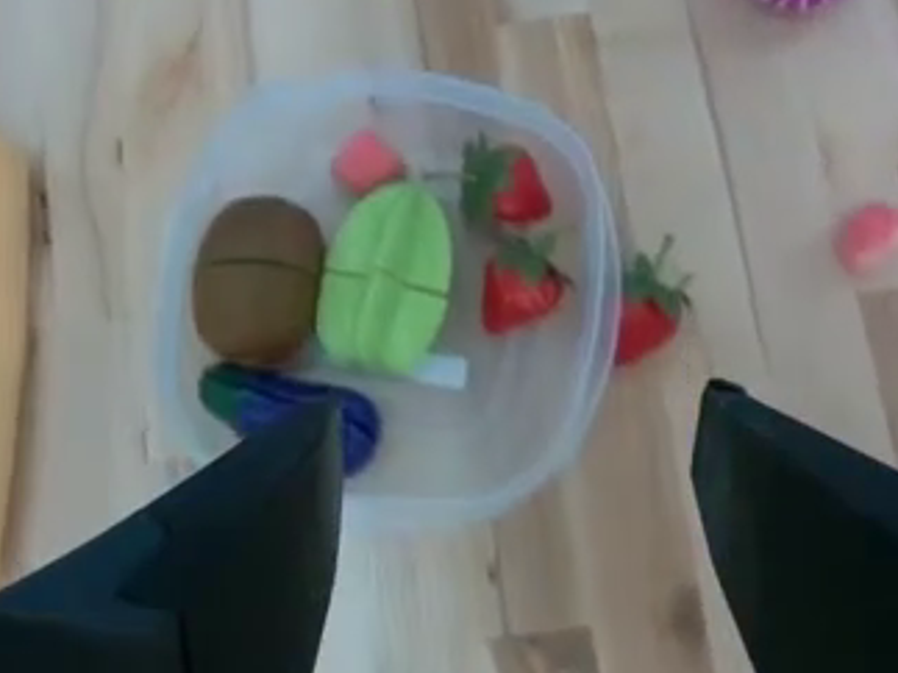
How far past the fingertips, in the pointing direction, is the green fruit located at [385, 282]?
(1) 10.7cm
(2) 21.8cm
2

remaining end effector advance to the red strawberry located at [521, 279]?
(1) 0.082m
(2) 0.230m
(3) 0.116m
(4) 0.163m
2

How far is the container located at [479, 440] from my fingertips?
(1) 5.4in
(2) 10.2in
2

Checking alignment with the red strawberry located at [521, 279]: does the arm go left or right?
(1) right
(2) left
1

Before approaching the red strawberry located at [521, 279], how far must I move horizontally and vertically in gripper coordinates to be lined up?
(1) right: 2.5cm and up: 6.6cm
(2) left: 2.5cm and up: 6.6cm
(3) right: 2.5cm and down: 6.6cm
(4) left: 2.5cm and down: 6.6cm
3

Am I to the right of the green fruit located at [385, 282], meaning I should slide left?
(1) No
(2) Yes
2

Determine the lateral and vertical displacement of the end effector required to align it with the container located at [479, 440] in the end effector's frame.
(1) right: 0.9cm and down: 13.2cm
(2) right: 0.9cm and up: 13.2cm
1

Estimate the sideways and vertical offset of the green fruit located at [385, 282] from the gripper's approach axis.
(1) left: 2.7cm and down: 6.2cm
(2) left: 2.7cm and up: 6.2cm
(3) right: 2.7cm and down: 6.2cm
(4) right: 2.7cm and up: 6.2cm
1

